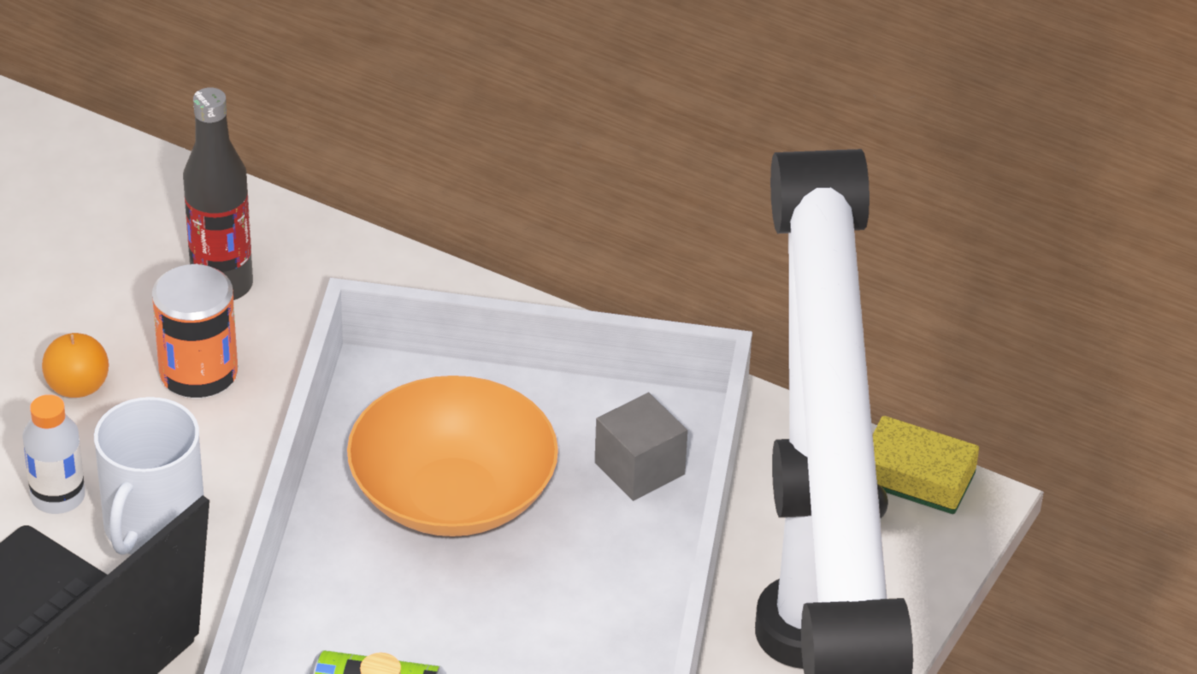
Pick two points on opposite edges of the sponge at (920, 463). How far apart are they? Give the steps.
Real size ≈ 6.8 cm
Edges: (909, 499), (931, 431)
Size in the image = sqrt((931 - 909)^2 + (499 - 431)^2) = 71 px
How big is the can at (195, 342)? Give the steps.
Real size ≈ 12.6 cm
Edges: (190, 264), (199, 397)
Size in the image = sqrt((199 - 190)^2 + (397 - 264)^2) = 133 px
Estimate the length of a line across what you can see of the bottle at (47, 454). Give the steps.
Real size ≈ 4.9 cm
Edges: (25, 457), (80, 451)
Size in the image = sqrt((80 - 25)^2 + (457 - 451)^2) = 55 px
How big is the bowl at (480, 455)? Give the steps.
Real size ≈ 18.8 cm
Edges: (348, 455), (557, 455)
Size in the image = 557 - 348 = 209 px
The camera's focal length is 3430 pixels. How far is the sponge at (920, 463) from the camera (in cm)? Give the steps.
Depth = focal length * real size / size in the image = 3430 * 6.8 / 71 = 328.5 cm
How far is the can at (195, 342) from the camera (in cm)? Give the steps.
Depth = focal length * real size / size in the image = 3430 * 12.6 / 133 = 324.9 cm
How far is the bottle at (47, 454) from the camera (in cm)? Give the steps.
Depth = focal length * real size / size in the image = 3430 * 4.9 / 55 = 305.6 cm
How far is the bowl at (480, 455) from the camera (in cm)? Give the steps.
Depth = focal length * real size / size in the image = 3430 * 18.8 / 209 = 308.5 cm
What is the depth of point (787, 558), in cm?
293.0
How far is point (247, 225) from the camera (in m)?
3.26
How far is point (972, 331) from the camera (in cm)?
435.5
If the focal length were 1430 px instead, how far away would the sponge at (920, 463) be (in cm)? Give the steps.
Depth = focal length * real size / size in the image = 1430 * 6.8 / 71 = 137.0 cm
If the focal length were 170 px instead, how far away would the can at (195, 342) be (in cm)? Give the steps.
Depth = focal length * real size / size in the image = 170 * 12.6 / 133 = 16.1 cm
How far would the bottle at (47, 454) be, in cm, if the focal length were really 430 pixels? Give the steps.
Depth = focal length * real size / size in the image = 430 * 4.9 / 55 = 38.3 cm
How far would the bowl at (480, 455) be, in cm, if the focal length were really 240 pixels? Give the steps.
Depth = focal length * real size / size in the image = 240 * 18.8 / 209 = 21.6 cm
